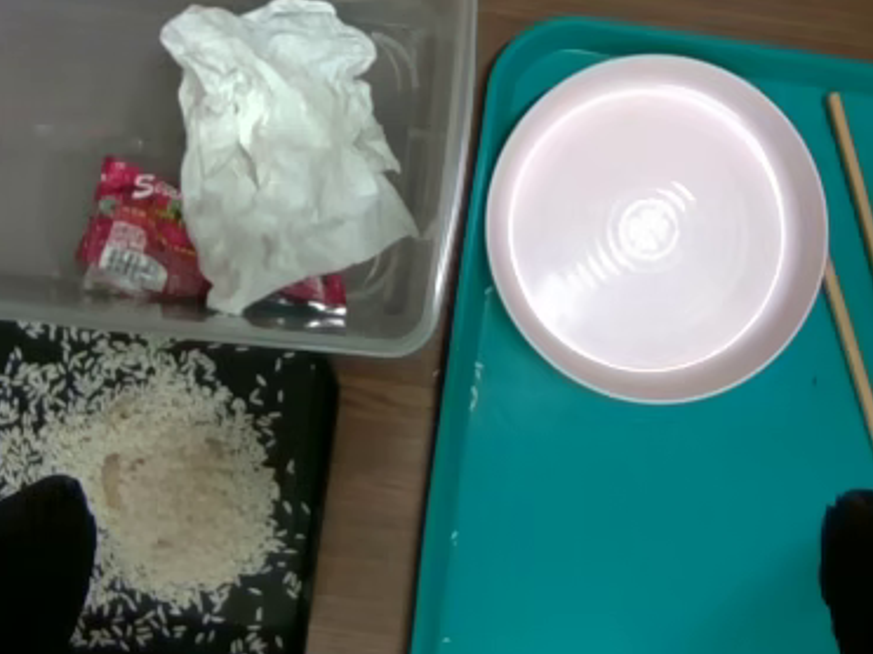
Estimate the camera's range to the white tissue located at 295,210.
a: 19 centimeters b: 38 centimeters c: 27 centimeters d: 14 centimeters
b
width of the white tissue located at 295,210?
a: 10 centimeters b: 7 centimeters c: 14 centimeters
a
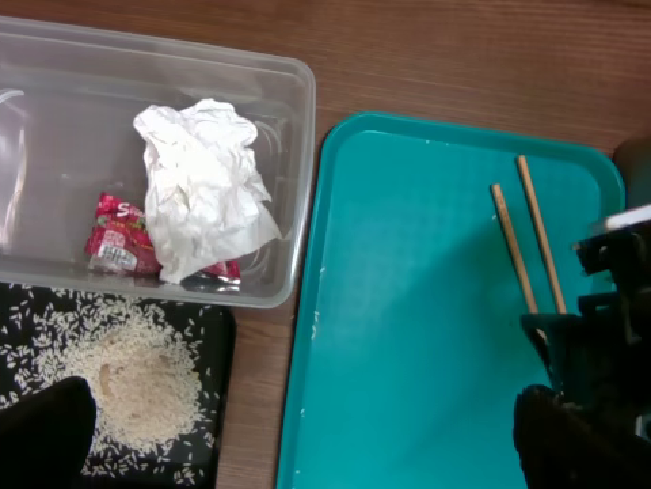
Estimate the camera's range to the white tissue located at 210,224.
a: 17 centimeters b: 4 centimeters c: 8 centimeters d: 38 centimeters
d
